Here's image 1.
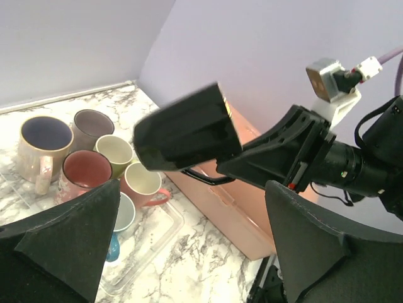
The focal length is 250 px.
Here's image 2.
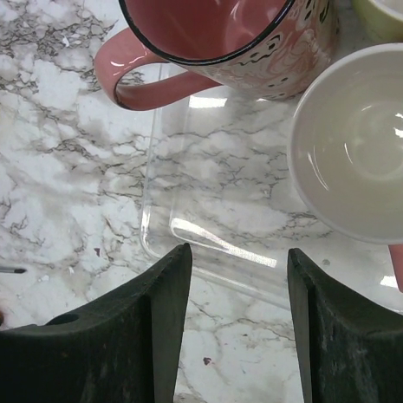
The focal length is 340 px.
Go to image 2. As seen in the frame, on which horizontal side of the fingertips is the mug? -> right
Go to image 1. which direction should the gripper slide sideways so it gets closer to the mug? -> left
